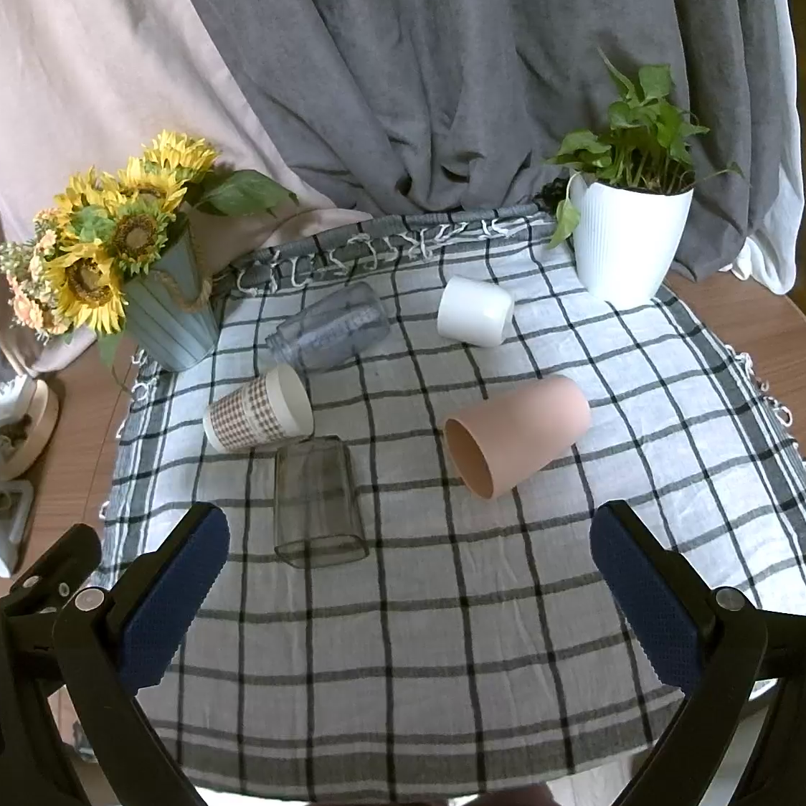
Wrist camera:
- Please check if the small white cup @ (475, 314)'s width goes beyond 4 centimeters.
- Yes
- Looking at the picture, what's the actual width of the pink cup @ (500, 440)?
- 6.4 centimeters
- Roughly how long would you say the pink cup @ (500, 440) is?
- 12.1 centimeters
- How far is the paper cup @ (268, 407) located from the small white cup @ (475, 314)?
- 21.7 centimeters
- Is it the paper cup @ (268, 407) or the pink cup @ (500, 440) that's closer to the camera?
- The pink cup
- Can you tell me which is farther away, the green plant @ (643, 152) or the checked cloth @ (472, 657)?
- The green plant
